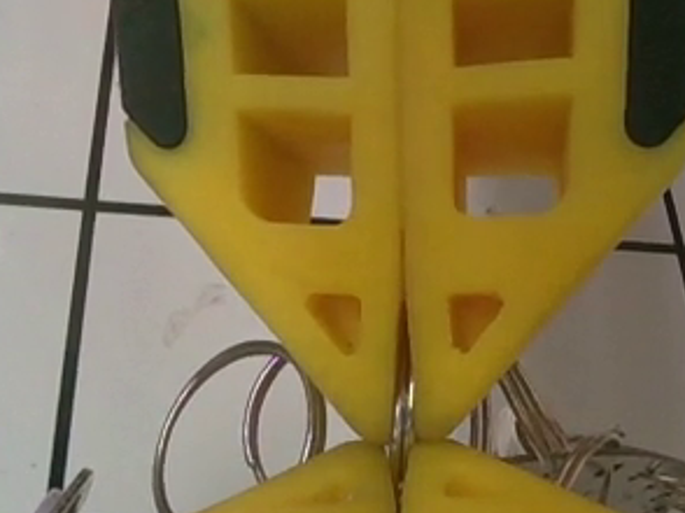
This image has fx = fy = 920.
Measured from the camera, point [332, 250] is 3.3 inches away.
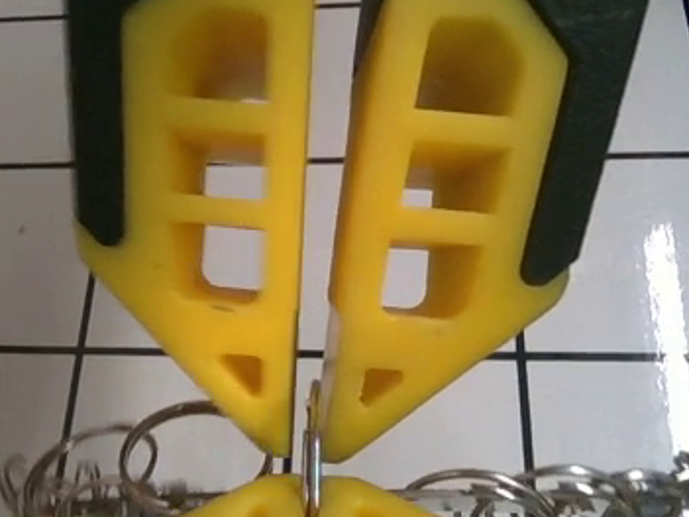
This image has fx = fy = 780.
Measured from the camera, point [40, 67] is 16.7 inches away.
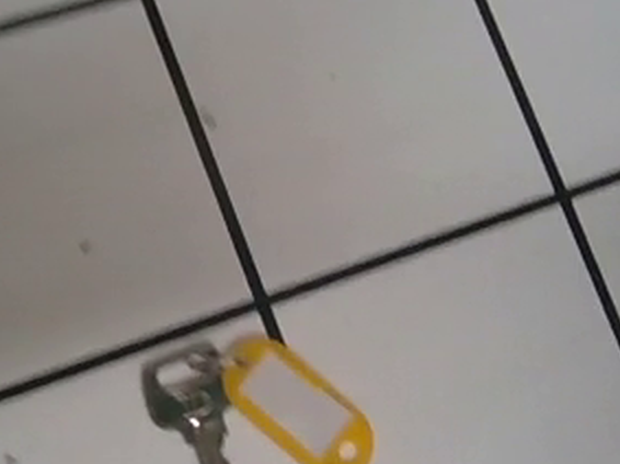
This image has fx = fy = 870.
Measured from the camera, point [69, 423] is 8.9 inches away.
